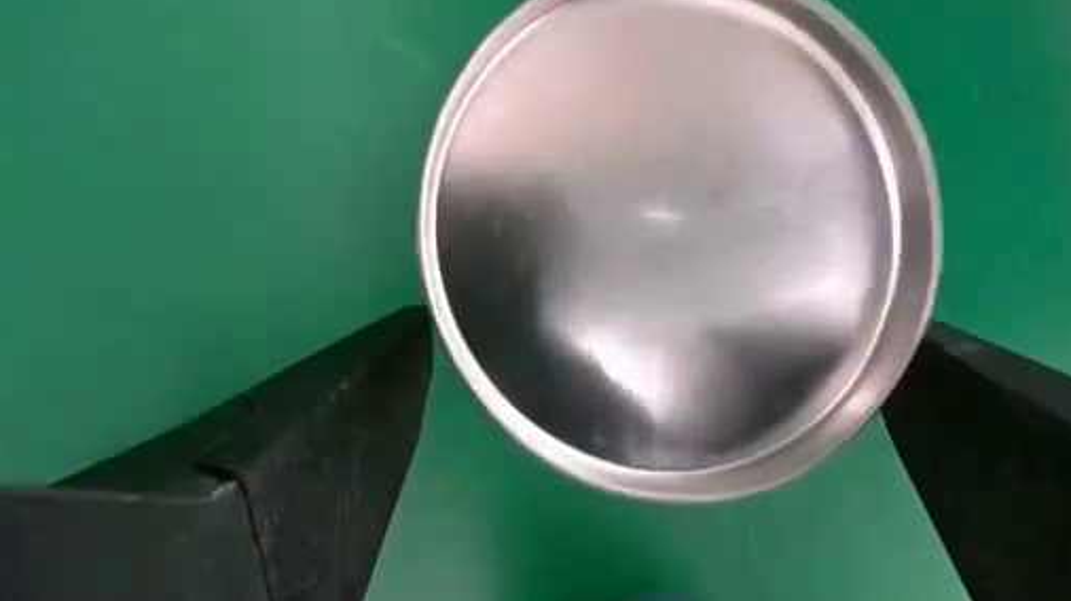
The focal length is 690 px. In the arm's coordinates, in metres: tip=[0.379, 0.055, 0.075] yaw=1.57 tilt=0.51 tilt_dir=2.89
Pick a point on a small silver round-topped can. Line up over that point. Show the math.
Small silver round-topped can: pixel (680, 250)
Spot straight below the gripper: (670, 342)
Offset right in the image ≈ -0.002 m
Offset up in the image ≈ 0.013 m
Image right, in the arm's axes = (cos(yaw), sin(yaw)) = (cos(1.57), sin(1.57)) = (0.001, 1.000)
Image up, in the arm's axes = (-sin(yaw), cos(yaw)) = (-1.000, 0.001)
Move = offset right × image right + offset up × image up = -0.002 × (0.001, 1.000) + 0.013 × (-1.000, 0.001) = (-0.013, -0.002) m
Target = tip + move = (0.379, 0.055) + (-0.013, -0.002) = (0.366, 0.053) m
Length of the move = √((-0.013)² + (-0.002)²) = 0.013 m
Lined up to begin with (within 0.02 m)? 0.013 < 0.02, so yes
